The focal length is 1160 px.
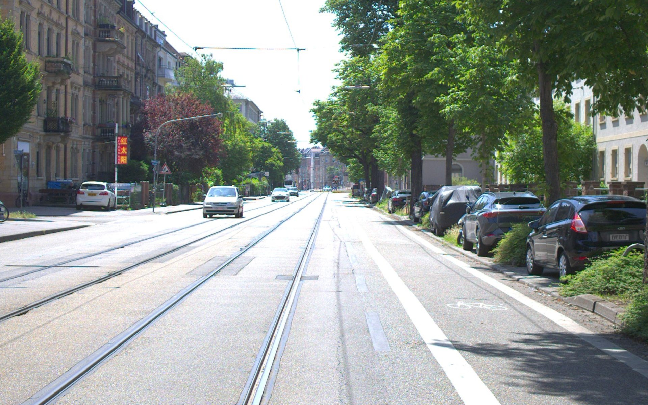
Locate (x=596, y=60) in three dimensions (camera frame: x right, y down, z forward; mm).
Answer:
(4956, -2570, 21029)

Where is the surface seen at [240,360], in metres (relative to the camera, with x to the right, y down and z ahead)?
(-0.72, 1.34, 9.89)

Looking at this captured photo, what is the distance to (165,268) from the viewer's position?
20.0 m

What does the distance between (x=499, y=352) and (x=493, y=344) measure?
50cm

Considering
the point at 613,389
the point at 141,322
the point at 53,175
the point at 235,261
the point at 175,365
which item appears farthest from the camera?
the point at 53,175

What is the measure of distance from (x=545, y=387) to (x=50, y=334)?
498 centimetres

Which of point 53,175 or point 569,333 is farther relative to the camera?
point 53,175

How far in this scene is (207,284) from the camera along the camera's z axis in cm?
1766

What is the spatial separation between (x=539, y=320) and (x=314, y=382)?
5551 mm

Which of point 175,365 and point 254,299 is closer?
point 175,365

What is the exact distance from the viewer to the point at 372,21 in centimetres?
5194

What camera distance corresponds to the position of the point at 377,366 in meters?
9.62

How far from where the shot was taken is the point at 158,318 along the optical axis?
1288 cm

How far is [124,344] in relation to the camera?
428 inches

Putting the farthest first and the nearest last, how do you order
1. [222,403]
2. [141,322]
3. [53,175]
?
[53,175] > [141,322] > [222,403]

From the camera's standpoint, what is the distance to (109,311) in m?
13.4

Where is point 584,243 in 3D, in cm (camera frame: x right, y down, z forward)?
(418, 65, 1854)

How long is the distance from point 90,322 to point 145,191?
56.8m

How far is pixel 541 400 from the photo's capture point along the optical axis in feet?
27.6

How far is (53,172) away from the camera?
232 ft

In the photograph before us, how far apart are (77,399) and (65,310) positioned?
5.44 m

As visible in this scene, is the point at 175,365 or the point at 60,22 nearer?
the point at 175,365

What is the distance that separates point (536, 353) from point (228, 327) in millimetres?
3221
